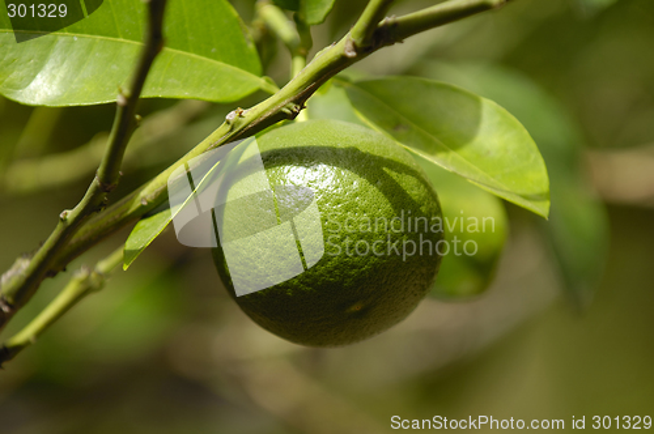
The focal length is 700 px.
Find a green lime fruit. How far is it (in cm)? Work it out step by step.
Location: (352, 235)
Edge pixels: (334, 345), (357, 126)
Size in pixels = √((357 − 334)² + (345 − 126)²) = 220 px
Real size ≈ 5.5 cm
Depth = focal length × real size ÷ size in pixels = 700 × 5.5 ÷ 220 = 17.5 cm
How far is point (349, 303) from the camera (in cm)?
17.5
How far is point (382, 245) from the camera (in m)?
0.172
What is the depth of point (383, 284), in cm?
17.6
